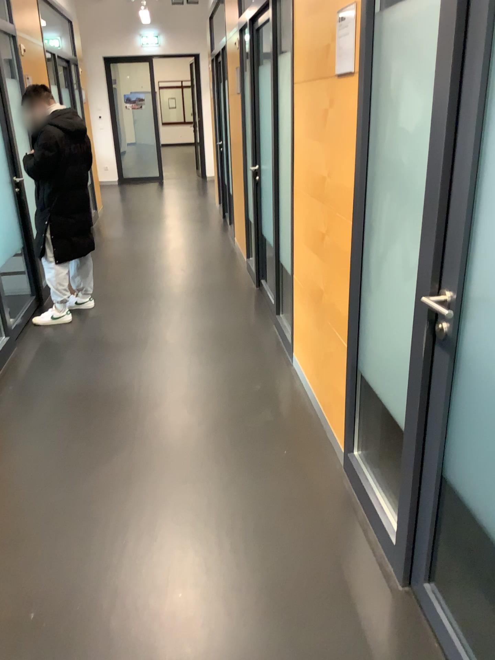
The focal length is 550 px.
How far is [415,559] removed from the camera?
5.61 ft

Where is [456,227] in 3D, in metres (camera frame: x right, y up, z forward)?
(0.51, 0.23, 1.33)

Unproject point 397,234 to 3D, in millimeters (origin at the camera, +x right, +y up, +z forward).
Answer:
(461, 270, 1675)

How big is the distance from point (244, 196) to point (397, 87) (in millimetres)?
3254

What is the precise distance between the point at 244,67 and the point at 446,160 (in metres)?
3.57

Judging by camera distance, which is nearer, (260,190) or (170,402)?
(170,402)

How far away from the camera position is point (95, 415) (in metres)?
2.87

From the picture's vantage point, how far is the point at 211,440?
2.61 meters

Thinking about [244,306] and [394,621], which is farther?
[244,306]

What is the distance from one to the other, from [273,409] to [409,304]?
4.58 feet

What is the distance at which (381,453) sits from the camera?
221 centimetres

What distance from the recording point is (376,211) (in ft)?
6.20

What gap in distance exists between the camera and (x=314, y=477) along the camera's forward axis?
91.7 inches

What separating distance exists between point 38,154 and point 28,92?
18.5 inches

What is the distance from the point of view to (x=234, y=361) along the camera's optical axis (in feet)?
11.2

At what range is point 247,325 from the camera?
396 centimetres

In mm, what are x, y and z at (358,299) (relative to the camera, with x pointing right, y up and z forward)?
(447, 95, 2189)

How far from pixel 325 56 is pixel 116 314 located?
2662 mm

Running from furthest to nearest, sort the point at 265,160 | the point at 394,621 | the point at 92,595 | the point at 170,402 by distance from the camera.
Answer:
the point at 265,160 > the point at 170,402 > the point at 92,595 > the point at 394,621

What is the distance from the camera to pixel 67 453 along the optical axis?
8.34ft

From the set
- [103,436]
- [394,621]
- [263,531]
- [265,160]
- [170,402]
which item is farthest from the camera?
[265,160]

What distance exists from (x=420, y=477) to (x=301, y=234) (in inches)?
59.7

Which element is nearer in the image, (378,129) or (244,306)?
(378,129)
